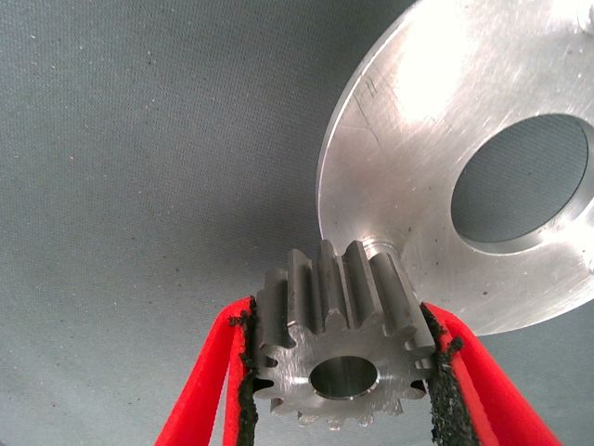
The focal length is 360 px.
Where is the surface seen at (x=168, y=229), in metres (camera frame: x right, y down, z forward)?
(-0.045, 0.001, 0.120)

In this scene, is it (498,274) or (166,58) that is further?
(498,274)

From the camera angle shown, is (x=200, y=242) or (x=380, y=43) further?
(x=200, y=242)

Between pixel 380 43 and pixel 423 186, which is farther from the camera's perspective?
pixel 423 186

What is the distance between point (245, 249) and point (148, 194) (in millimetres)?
36

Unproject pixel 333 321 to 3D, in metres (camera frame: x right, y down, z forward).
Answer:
(0.006, 0.019, 0.073)

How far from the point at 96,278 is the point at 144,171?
0.157 feet

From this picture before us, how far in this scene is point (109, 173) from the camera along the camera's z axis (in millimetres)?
108

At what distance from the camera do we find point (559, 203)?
12.9 centimetres

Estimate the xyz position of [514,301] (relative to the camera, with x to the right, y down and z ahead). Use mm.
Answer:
(85, 30, 144)

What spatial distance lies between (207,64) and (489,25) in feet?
0.24

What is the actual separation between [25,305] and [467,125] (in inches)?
6.45

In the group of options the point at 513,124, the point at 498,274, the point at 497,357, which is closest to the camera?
the point at 513,124

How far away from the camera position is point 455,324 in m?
0.08

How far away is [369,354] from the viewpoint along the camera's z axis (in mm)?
77

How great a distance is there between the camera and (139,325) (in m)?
0.14

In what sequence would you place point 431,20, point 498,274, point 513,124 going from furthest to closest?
point 498,274
point 513,124
point 431,20

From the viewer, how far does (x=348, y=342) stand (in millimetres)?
76

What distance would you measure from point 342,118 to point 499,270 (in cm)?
8.6

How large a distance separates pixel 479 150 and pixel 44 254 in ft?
0.49

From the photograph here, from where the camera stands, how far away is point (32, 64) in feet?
0.30

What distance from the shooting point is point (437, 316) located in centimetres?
8.1

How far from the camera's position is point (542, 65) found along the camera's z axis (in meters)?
0.10
